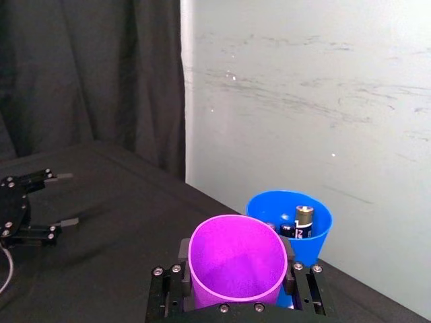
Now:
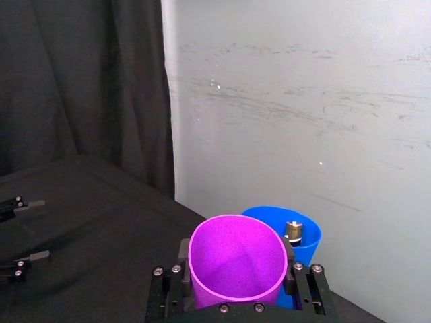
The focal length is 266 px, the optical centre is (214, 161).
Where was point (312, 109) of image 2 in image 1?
[327, 101]
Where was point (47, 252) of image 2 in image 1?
[76, 220]
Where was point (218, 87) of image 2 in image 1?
[233, 78]
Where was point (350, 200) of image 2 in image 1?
[361, 192]
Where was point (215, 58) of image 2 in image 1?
[231, 49]
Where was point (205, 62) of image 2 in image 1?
[221, 53]
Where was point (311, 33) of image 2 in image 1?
[330, 25]
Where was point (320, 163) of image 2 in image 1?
[333, 155]
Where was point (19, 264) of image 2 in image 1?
[52, 228]
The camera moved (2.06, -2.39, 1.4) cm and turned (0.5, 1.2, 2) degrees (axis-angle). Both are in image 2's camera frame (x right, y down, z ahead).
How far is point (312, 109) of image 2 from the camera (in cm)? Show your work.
Same point in image 1: (327, 101)
Lens distortion: small
Corrected for the turn = (327, 101) rotated by (-0.5, -1.2, -2) degrees = (318, 100)
Parallax in y = 100 - 109 = -9 px, too small to triangulate
Depth ≈ 60.0 cm
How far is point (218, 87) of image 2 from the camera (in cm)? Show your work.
Same point in image 1: (233, 78)
Lens distortion: small
Corrected for the turn = (233, 78) rotated by (-0.5, -1.2, -2) degrees = (225, 80)
Parallax in x = 225 - 218 = 7 px, too small to triangulate
Depth ≈ 76.2 cm
